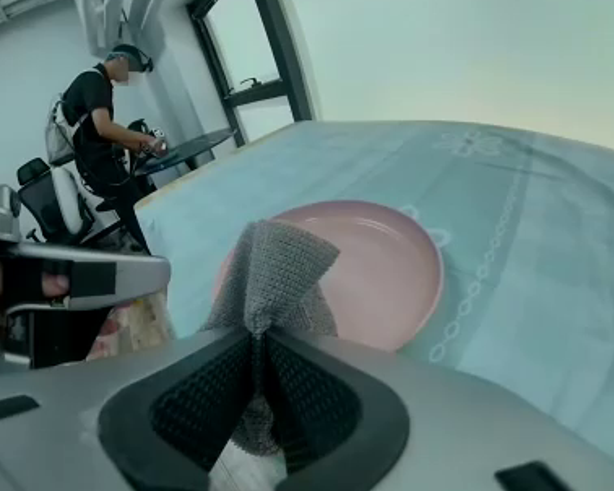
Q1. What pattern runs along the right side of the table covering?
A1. A chain-like line of pale linked loops runs along it.

Q2. camera to the grey knitted cloth at column 276, row 267 distance pls
[centimetres]
A2. Its depth is about 11.3 centimeters.

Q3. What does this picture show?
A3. A gripper holds a grey cloth by a pink plate on a covered table, with a person standing in the background.

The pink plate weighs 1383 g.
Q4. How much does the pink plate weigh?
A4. 1383 g

Q5. I want to know how far the point at column 234, row 85 is from the camera. [centimetres]
A5. Estimated at 173.0 centimeters.

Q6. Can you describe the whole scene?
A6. In the foreground, a gripper with dark, textured jaws pinches a grey cloth in front of a round pink plate on a table with a light blue-green covering. At the upper left, a person in dark clothes and a cap stands at a dark-topped table near a black-framed window. A black chair is also visible on the left.

Q7. Determine the additional camera distance of the point at column 211, row 4 over the point at column 405, row 174. [centimetres]
A7. 72.9 centimeters behind.

Q8. hey which is further back, the point at column 254, row 20 or the point at column 78, row 306
A8. the point at column 254, row 20

